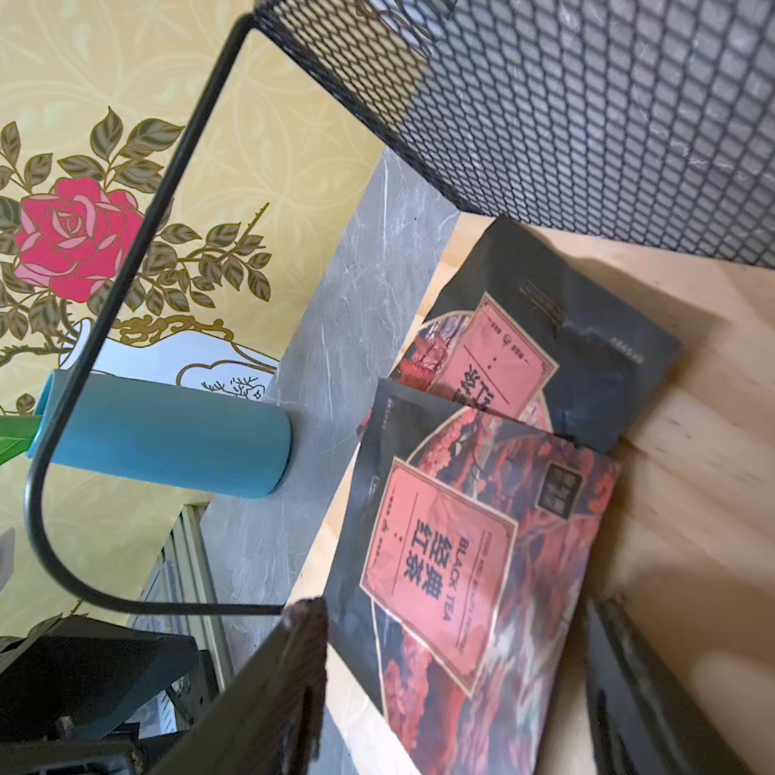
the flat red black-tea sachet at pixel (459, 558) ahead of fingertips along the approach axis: 2.1 cm.
